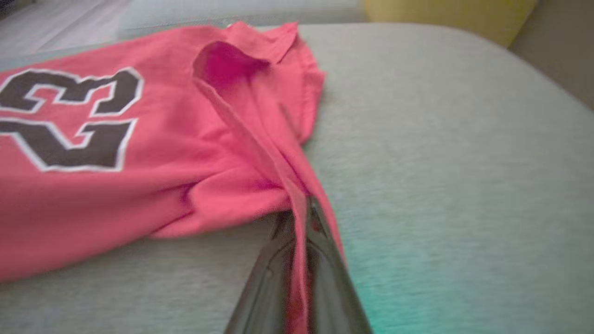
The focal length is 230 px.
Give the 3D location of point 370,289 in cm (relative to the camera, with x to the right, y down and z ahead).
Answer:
(3.4, 4.8, 10.5)

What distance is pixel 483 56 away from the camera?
0.830ft

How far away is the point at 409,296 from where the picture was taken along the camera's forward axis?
0.104 metres

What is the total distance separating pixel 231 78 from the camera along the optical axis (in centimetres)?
18.0

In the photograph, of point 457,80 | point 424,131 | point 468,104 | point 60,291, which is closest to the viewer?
point 60,291

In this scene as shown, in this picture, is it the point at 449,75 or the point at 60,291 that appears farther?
the point at 449,75

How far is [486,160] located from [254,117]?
0.518ft

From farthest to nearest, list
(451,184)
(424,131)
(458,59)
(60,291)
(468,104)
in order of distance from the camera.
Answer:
(458,59) → (468,104) → (424,131) → (451,184) → (60,291)

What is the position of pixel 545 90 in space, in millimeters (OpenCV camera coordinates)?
(251, -97, 218)

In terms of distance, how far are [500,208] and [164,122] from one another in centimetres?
20.9

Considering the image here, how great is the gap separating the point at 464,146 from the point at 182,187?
18.1 cm

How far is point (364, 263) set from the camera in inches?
4.35

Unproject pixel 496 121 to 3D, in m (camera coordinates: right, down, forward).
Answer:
(0.156, -0.050, 0.174)

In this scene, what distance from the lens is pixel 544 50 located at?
0.429 m

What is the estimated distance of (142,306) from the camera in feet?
0.321

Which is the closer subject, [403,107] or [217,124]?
[217,124]

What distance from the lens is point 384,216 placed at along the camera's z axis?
123mm

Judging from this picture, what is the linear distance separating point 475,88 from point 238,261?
24.5 cm

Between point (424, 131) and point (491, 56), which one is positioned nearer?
point (424, 131)

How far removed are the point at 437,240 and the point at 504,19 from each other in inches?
24.08

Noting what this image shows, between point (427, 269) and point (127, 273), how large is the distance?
143mm

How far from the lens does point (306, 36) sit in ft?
0.839

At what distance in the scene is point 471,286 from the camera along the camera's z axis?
0.348 ft
